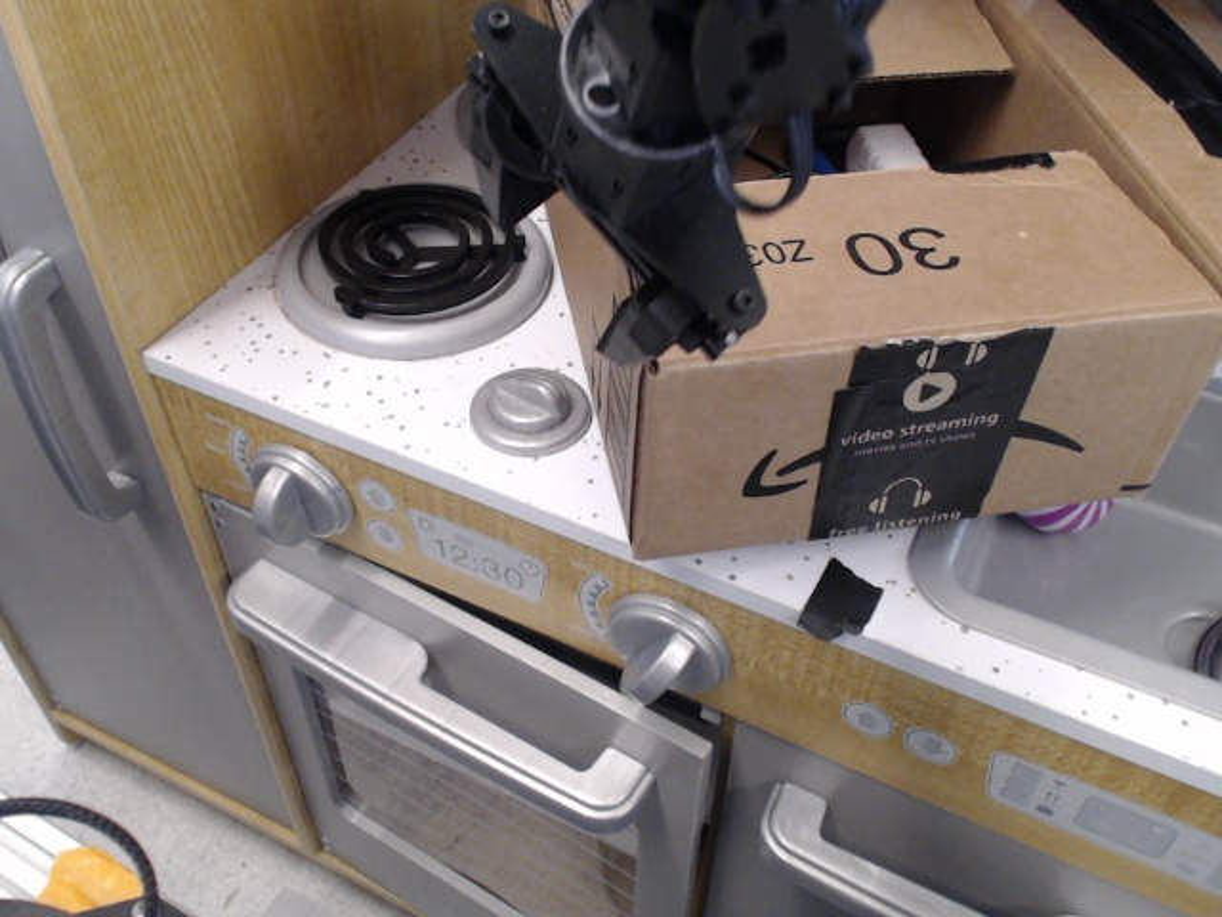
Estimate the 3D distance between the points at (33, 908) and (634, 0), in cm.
23.1
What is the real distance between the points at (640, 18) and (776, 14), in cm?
2.1
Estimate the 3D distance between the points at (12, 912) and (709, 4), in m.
0.240
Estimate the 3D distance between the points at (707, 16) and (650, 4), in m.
0.014
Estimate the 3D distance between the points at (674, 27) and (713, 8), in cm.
0.8
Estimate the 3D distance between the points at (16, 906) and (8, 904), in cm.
0.2
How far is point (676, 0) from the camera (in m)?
0.176
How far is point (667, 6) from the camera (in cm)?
17.7
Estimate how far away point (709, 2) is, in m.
0.179
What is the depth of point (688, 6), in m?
0.179
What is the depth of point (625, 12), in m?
0.177
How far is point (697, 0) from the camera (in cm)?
17.8
